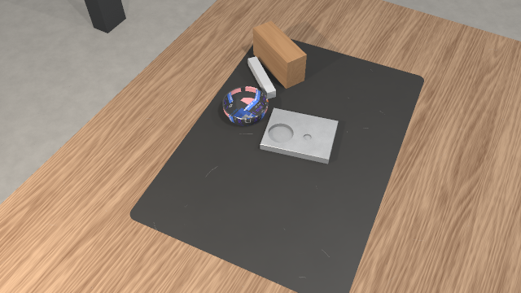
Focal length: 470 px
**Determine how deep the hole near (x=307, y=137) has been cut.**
0.4 cm.

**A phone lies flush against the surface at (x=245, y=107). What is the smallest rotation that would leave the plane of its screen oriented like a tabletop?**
0°.

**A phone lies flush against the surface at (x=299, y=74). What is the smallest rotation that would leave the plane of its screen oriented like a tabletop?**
90°.

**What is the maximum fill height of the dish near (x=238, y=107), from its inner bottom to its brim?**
2.1 cm.

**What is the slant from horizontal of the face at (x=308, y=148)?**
0°.

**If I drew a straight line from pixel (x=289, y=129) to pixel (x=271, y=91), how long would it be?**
8.9 cm.

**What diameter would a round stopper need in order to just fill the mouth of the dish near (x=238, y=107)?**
7.7 cm.

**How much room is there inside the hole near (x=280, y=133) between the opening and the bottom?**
0.8 cm.

